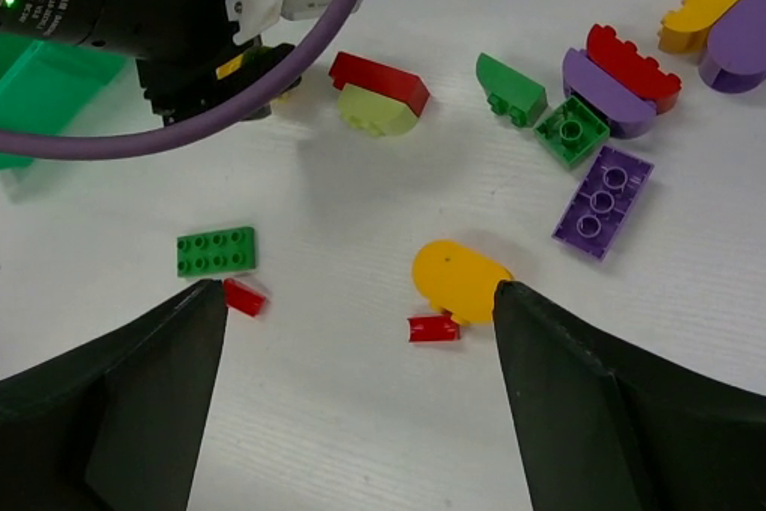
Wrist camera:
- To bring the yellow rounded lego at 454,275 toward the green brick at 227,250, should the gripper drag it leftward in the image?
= yes
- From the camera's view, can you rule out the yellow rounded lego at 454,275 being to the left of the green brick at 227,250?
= yes
